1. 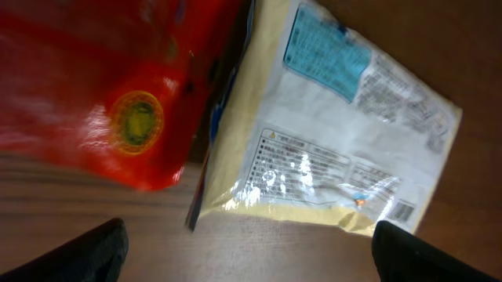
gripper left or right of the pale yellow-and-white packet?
Left
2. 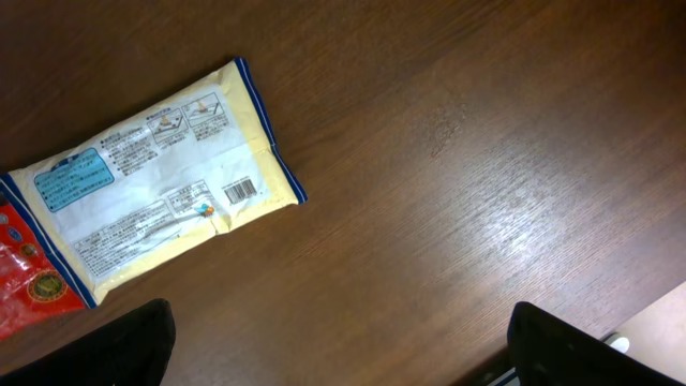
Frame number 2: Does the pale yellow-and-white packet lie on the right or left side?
Left
